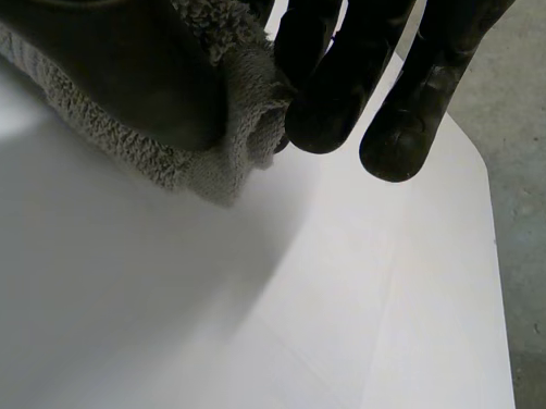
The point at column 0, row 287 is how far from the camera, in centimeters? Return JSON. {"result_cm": 11}
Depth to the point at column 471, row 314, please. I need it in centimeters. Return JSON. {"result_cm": 31}
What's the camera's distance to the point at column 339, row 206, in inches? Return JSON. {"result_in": 10}
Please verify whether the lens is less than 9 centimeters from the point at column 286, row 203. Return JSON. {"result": false}
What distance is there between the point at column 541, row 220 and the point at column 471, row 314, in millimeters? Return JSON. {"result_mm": 434}
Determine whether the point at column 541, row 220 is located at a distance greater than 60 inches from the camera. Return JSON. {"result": false}
